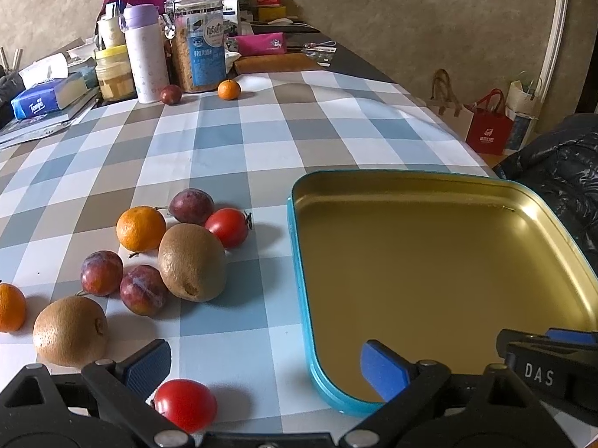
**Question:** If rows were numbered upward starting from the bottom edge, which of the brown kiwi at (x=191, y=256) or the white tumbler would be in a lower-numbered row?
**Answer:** The brown kiwi.

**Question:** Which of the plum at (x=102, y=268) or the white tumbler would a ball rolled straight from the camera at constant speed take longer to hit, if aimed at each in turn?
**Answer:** The white tumbler.

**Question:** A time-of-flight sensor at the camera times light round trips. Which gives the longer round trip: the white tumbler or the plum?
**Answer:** The white tumbler.

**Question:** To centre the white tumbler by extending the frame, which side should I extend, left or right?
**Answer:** Left.

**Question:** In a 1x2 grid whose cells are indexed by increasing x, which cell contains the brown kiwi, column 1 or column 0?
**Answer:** Column 0.

